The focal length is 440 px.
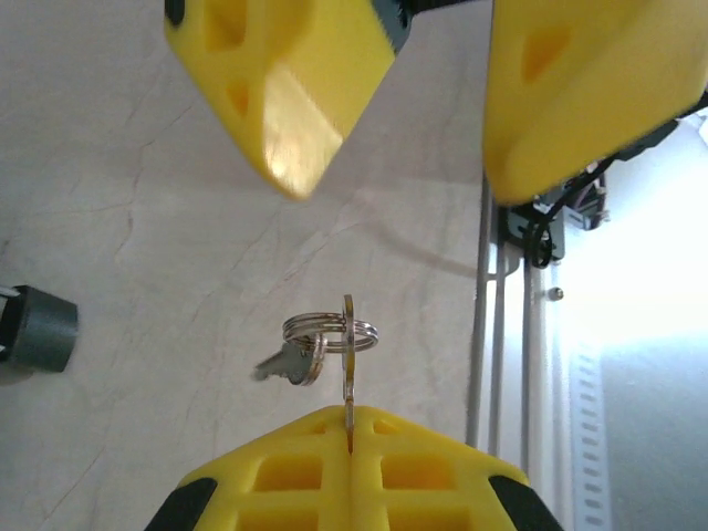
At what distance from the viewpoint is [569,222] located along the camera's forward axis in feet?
1.383

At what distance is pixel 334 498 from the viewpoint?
0.058m

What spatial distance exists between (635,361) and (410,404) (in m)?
0.259

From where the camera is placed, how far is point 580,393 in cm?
34.9

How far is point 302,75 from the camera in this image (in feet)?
0.256

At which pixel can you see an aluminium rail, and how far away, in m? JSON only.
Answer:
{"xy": [487, 332], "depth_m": 0.322}

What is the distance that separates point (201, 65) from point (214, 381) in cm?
18.1

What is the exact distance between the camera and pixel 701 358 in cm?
45.4

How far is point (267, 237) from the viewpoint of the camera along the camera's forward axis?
0.871 feet

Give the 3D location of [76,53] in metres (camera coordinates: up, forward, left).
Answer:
(0.123, 0.247, 0.156)

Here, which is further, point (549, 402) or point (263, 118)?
point (549, 402)

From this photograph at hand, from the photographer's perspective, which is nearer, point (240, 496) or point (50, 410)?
point (240, 496)

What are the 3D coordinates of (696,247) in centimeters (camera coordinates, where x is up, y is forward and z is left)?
(2.4, 53.3, -43.3)

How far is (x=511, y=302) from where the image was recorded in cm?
34.5

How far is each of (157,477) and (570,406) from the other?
0.297 meters

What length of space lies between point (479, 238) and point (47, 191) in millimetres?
293

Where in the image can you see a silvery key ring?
[329, 330]

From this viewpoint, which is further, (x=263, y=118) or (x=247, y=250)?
(x=247, y=250)

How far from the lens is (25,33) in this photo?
238 millimetres
